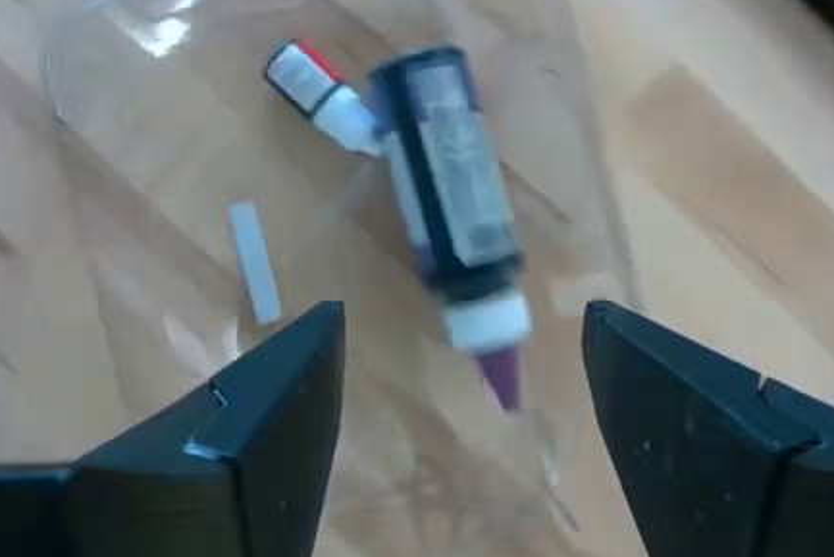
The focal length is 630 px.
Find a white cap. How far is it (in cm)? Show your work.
Pixel: (488, 324)
Edge pixels: (449, 334), (529, 313)
Size in the image = sqrt((529 - 449)**2 + (334 - 313)**2) = 83 px
Actual size ~ 2.7 cm
Depth = focal length * actual size / size in the image = 630 * 2.7 / 83 = 20.5 cm
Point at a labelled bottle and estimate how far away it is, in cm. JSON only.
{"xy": [436, 143], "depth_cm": 19.1}
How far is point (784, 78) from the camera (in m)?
0.246
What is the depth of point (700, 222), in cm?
24.2
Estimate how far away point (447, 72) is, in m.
0.194
